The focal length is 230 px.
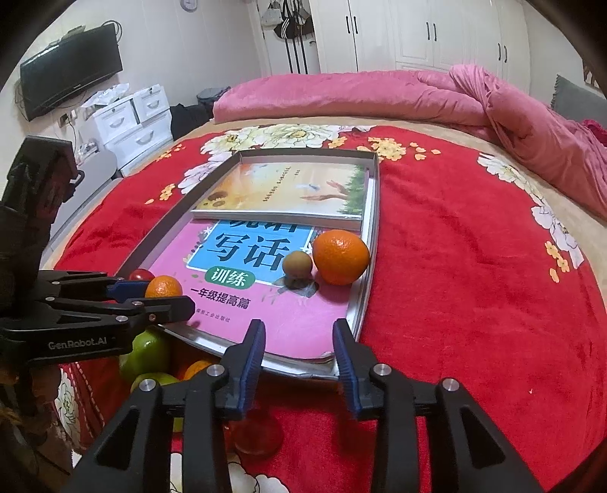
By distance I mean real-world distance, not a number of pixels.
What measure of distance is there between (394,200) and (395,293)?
5.16 inches

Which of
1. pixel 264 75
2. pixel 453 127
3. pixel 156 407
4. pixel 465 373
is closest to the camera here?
pixel 156 407

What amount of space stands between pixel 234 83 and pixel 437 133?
9.037ft

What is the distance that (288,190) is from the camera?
0.906 feet

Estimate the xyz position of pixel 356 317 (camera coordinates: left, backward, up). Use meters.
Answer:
(-0.038, -0.157, -0.036)

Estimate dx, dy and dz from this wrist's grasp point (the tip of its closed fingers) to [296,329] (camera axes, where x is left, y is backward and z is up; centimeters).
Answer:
(0.4, -3.1, -0.9)

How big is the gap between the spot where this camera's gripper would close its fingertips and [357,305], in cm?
5.4

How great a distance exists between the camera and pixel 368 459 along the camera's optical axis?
3.72 inches

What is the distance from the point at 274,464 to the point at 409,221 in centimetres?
24.2

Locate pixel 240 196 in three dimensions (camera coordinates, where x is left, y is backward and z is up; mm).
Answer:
(76, -277, 87)

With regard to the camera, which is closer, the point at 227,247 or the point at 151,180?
the point at 227,247

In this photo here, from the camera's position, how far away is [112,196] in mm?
380

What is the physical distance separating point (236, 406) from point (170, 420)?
0.097 feet

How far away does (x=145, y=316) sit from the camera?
0.382ft

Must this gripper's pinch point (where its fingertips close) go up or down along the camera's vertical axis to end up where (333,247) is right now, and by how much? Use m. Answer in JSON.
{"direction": "up", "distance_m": 0.050}

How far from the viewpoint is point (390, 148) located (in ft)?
1.095

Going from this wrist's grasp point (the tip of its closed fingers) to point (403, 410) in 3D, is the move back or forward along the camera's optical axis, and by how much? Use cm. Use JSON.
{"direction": "back", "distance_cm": 7.4}

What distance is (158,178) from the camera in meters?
0.385

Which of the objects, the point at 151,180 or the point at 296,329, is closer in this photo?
the point at 296,329

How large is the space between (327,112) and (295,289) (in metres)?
0.608

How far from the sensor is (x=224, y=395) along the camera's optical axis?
6.5 cm

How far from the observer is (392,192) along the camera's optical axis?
0.260 m

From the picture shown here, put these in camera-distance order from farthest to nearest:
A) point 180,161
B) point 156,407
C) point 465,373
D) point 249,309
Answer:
1. point 180,161
2. point 249,309
3. point 465,373
4. point 156,407

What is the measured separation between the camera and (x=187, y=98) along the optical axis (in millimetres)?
1622

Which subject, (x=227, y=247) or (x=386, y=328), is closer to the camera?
(x=386, y=328)

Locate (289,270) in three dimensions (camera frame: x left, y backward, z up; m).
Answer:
(0.009, -0.181, -0.004)

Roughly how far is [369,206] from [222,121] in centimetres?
75.0
